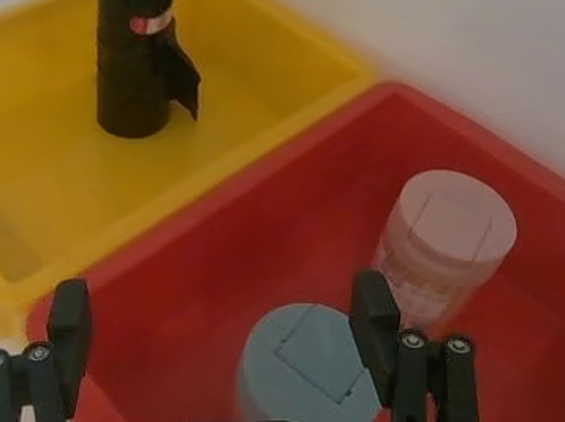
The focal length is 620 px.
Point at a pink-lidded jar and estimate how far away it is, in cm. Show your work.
Location: (448, 239)
Edge pixels: (396, 204), (479, 287)
Span in the image = sqrt((479 - 396)^2 + (287 - 204)^2) = 117 px
Physical span ≈ 4.9 cm
Depth = focal length * physical span / span in the image = 620 * 4.9 / 117 = 26.0 cm
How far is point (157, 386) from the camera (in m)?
0.282
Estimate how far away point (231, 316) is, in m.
0.309
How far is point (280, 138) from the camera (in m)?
0.304
